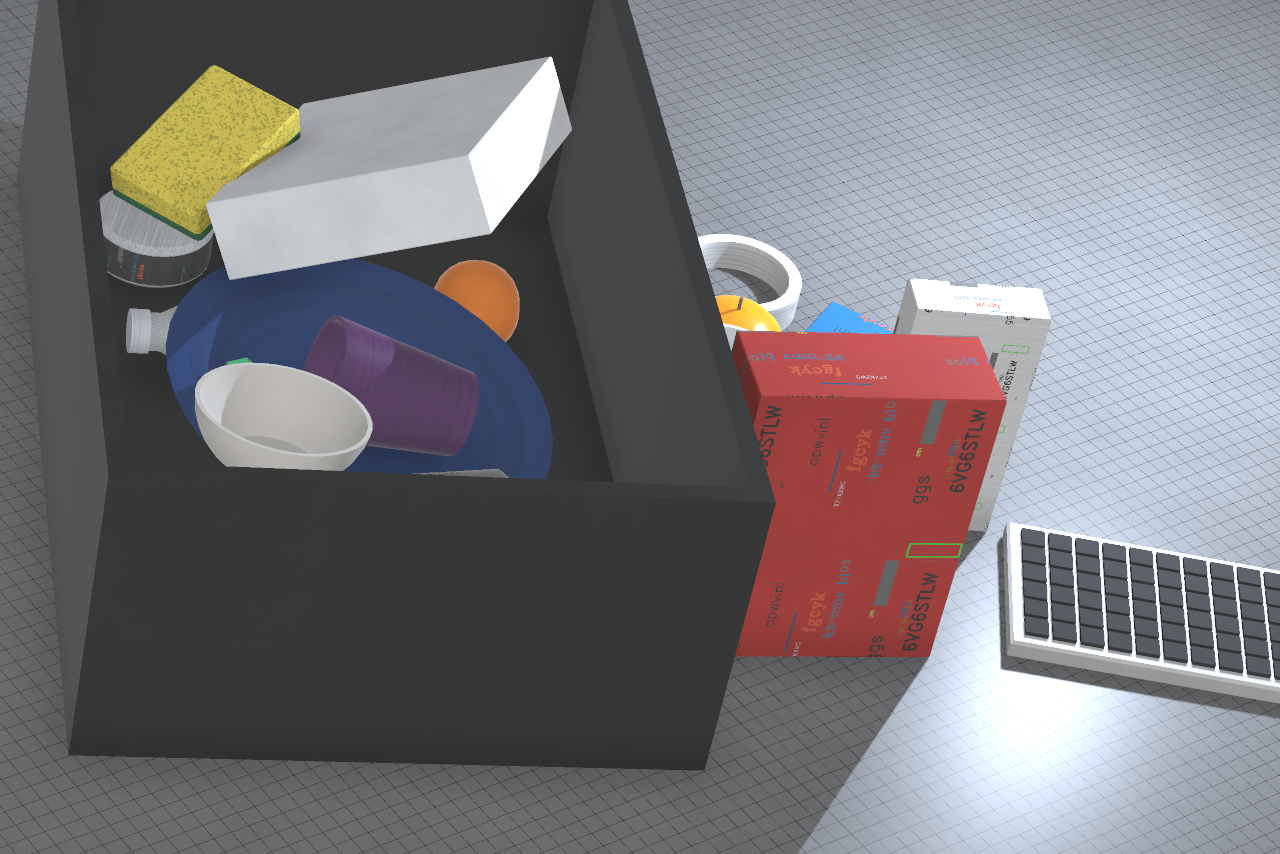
Operator: Estimate depth: the bowl near (279, 418). Measure in feet. Digits only.
Robot: 8.7
Operator: Longest side of the sponge near (202, 149) — how long in feet? Digits only.
Robot: 0.4
Operator: What is the distance between the box near (863, 485) and the sponge near (202, 149), measured point to point in feet? Digits only.
Robot: 1.6
